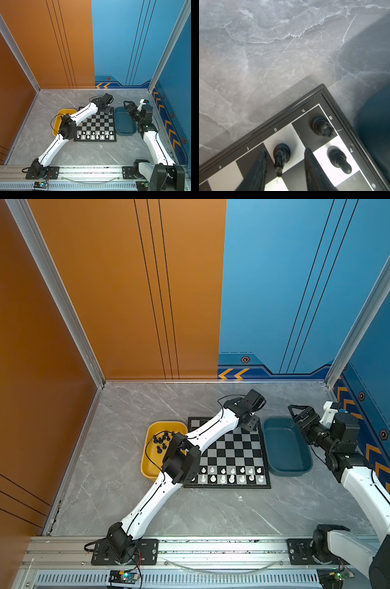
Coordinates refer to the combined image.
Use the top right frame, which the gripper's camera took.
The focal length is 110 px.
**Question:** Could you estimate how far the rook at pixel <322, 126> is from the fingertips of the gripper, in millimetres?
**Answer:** About 40 millimetres straight-line.

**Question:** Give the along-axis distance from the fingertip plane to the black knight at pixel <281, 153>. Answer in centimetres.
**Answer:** Something like 0.7 centimetres.

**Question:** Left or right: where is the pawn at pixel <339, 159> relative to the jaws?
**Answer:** For the pawn at pixel <339, 159>, it's right.

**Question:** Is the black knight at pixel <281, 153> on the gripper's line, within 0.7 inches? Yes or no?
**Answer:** Yes

